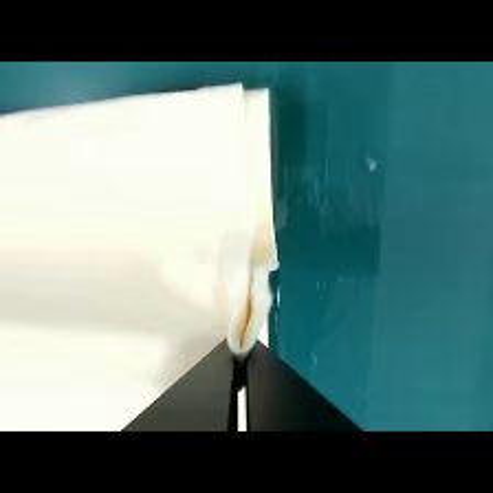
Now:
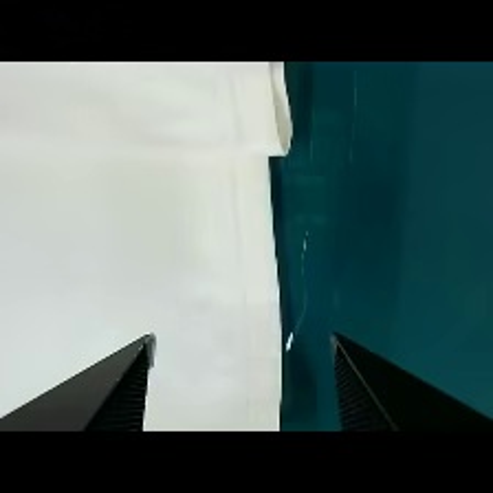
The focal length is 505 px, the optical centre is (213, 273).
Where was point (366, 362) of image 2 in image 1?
on the gripper
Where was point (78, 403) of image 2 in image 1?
on the gripper
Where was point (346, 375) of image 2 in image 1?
on the gripper
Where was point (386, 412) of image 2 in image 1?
on the gripper
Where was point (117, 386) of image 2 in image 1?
on the gripper
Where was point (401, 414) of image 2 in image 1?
on the gripper
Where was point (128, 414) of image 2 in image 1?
on the gripper
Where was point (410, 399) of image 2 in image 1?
on the gripper
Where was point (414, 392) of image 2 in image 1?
on the gripper
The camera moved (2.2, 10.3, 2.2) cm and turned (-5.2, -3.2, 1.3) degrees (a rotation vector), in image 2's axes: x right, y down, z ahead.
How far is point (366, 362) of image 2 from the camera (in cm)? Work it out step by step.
Match in image 1: it moves with the camera, so can't triangulate
Depth ≈ 14.7 cm
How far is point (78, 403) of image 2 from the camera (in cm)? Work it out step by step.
Match in image 1: it moves with the camera, so can't triangulate
Depth ≈ 11.5 cm
